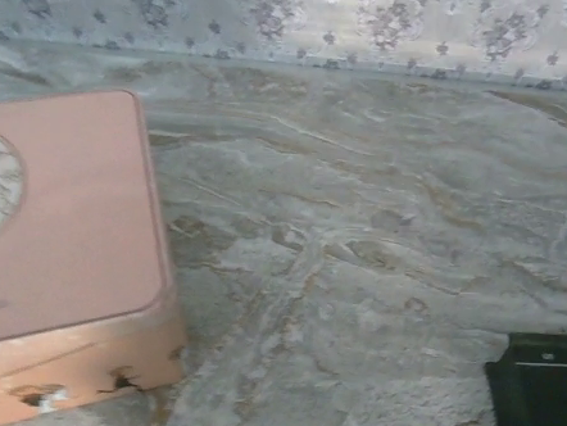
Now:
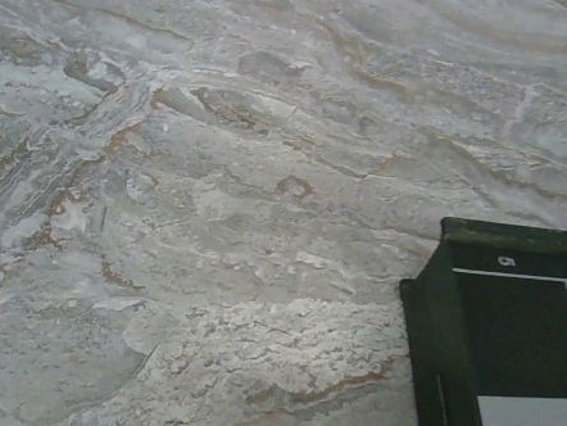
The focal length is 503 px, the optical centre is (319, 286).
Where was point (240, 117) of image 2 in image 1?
[377, 259]
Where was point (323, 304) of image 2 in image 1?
[440, 379]
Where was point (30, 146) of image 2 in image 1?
[263, 291]
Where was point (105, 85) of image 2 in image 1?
[296, 246]
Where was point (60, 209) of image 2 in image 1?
[287, 329]
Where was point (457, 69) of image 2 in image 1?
[516, 205]
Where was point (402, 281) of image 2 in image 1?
[486, 363]
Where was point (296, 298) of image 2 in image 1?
[424, 376]
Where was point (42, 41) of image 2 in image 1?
[256, 220]
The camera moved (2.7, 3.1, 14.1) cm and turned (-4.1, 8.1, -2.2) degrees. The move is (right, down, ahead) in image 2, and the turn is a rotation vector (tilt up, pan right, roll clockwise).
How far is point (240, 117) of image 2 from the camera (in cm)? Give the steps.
In image 1: (377, 259)
Lens distortion: small
Corrected for the turn = (377, 259) rotated by (4.1, -8.1, 2.2) degrees = (307, 224)
Shift in y = 224 − 117 = 107 px
Pixels from centre = 224 − 286 = -62 px
Depth = (focal length × move down − pixels from centre × move ahead) ÷ shift = (503 × 3.1 − (-62) × 14.1) ÷ 107 = (1559.3 − (-874.2)) ÷ 107 = 2433.5 ÷ 107 = 22.7 cm
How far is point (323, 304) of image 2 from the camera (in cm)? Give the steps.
In image 1: (440, 379)
Lens distortion: small
Corrected for the turn = (440, 379) rotated by (4.1, -8.1, 2.2) degrees = (363, 344)
Shift in x = 363 − 323 = 40 px
Pixels from centre = 363 − 319 = 44 px
Depth = (focal length × move right − pixels from centre × move ahead) ÷ shift = (503 × 2.7 − 44 × 14.1) ÷ 40 = (1358.1 − 620.4) ÷ 40 = 737.7 ÷ 40 = 18.4 cm
